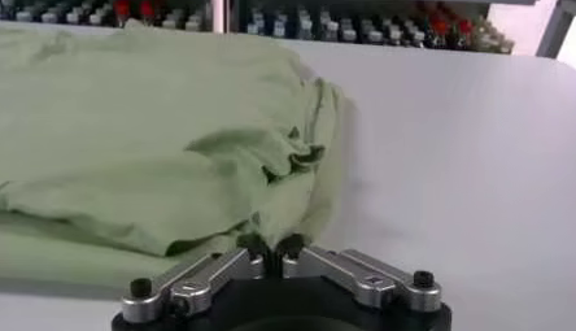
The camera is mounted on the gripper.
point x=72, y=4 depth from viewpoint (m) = 1.408
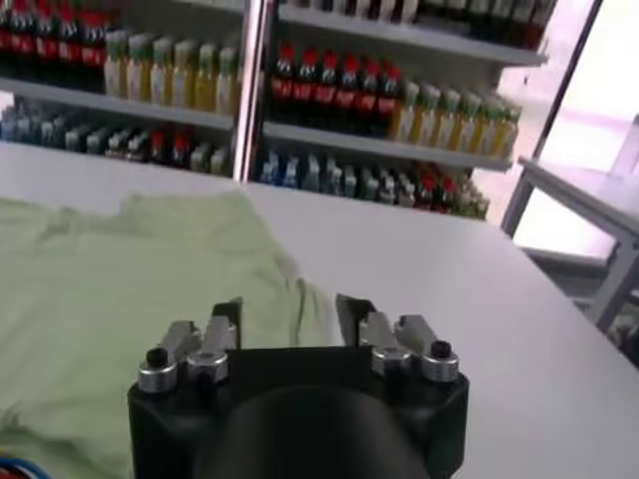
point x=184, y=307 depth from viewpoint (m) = 0.391
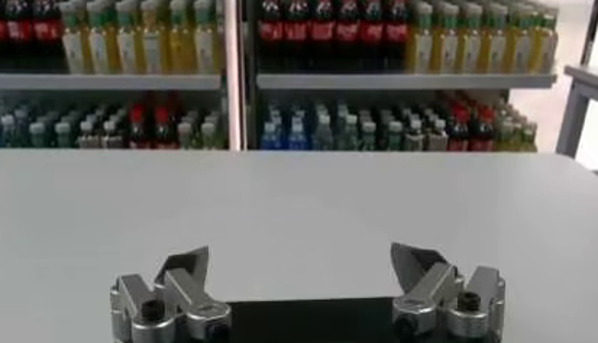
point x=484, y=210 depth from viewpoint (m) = 0.475
